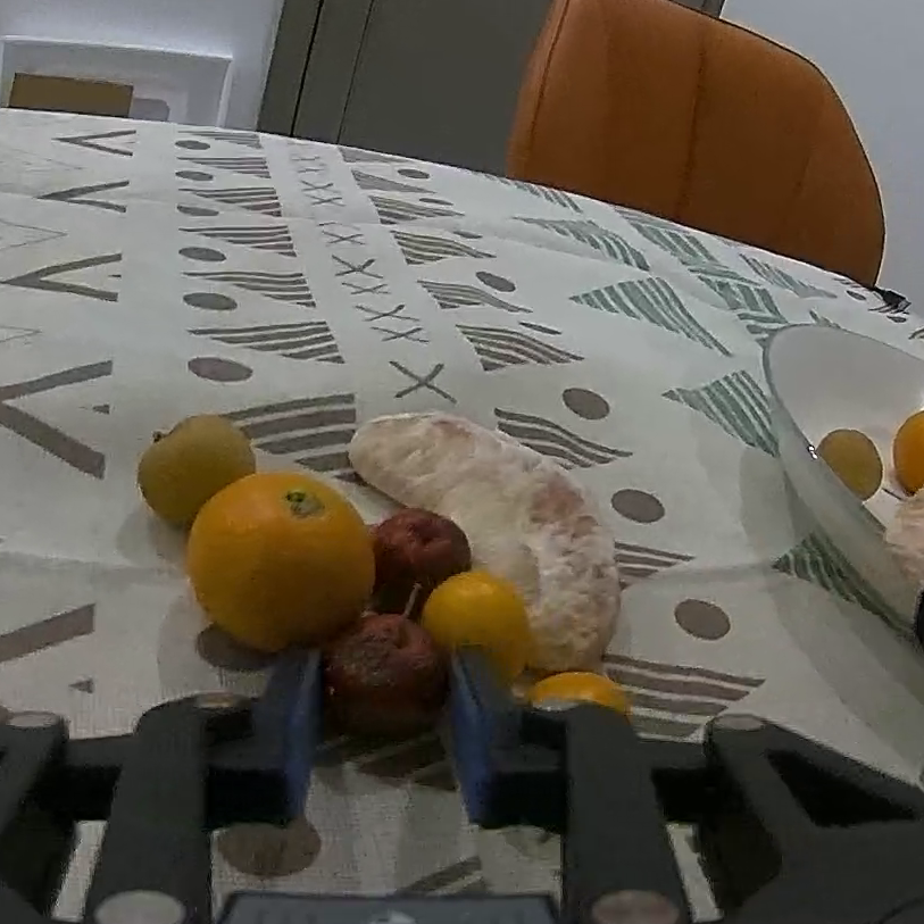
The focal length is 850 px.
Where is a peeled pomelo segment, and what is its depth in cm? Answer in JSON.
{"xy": [499, 515], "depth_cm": 21.1}
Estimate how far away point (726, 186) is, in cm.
80.1
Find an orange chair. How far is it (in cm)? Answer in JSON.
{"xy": [692, 117], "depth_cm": 76.7}
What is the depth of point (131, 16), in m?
1.405
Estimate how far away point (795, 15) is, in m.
1.315
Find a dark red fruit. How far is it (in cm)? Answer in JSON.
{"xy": [385, 668], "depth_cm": 15.8}
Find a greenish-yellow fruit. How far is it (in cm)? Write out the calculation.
Pixel: (196, 466)
Edge pixels: (146, 505), (236, 426)
Apparent size = sqrt((236 - 146)^2 + (505 - 426)^2) = 120 px
Physical size ≈ 2.8 cm
Distance = focal length * physical size / apparent size = 850 * 2.8 / 120 = 19.8 cm
